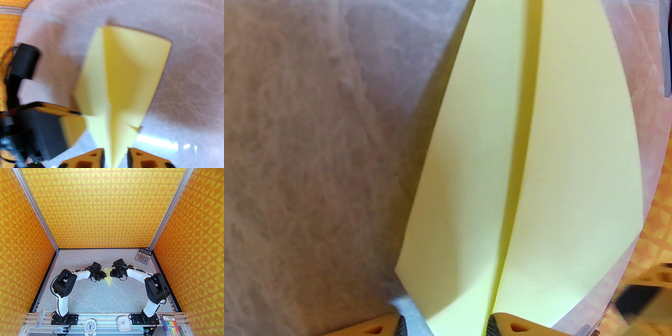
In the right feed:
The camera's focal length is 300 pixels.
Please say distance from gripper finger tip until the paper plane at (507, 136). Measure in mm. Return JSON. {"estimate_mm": 64}
